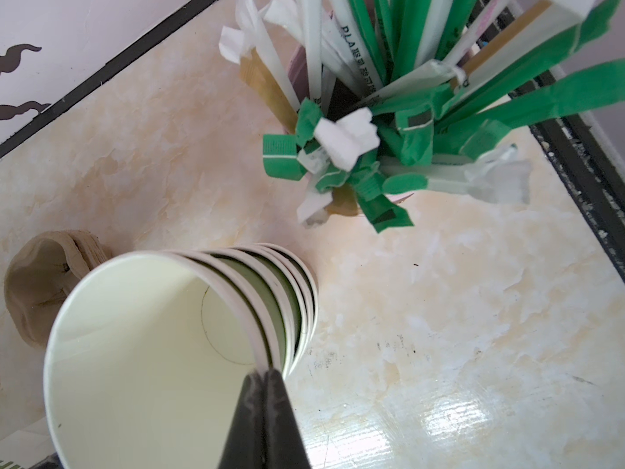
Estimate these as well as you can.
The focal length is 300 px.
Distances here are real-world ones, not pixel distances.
**Between the spot at pixel (377, 185) and the spot at pixel (582, 405), how far is it?**
The distance is about 0.315 meters.

**Which one is more distant from the lens: the spot at pixel (202, 30) or the spot at pixel (26, 314)?**
I think the spot at pixel (202, 30).

**Which would the camera see as farther away: the spot at pixel (148, 150) or the spot at pixel (377, 185)?**
The farther one is the spot at pixel (148, 150).

**Check: the spot at pixel (582, 405) nearer than 0.2 meters to camera?**
No.

**I want to know how far the spot at pixel (356, 276) is from the camera.**
Somewhere near 0.321 meters.

